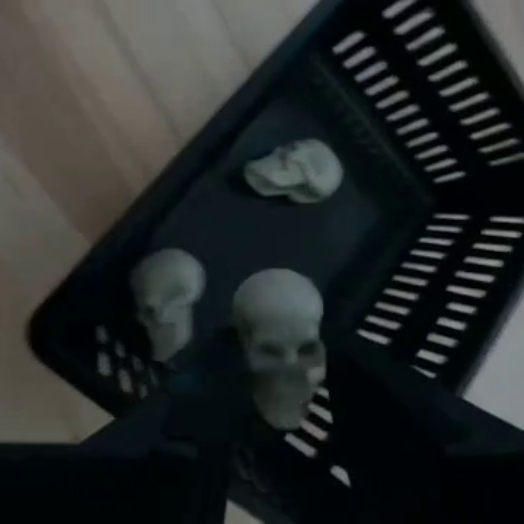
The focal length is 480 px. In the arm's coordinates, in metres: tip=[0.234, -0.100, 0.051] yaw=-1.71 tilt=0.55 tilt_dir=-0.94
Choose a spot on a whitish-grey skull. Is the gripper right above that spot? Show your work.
Whitish-grey skull: pixel (166, 278)
Going straight down, the gripper lands at: (281, 343)
Gap right in the picture ≈ -0.013 m
Gap up in the picture ≈ 0.014 m
Picture right, in the arm's axes = (cos(yaw), sin(yaw)) = (cos(-1.71), sin(-1.71)) = (-0.139, -0.990)
Picture up, in the arm's axes = (-sin(yaw), cos(yaw)) = (0.990, -0.139)
Move = gap right * picture right + gap up * picture up = -0.013 * (-0.139, -0.990) + 0.014 * (0.990, -0.139) = (0.016, 0.011) m
New position = tip + move = (0.234, -0.100) + (0.016, 0.011) = (0.250, -0.089) m
Distance to move = sqrt(0.016^2 + 0.011^2) = 0.019 m
Lined up (within 0.02 m)? 0.019 < 0.02, so yes
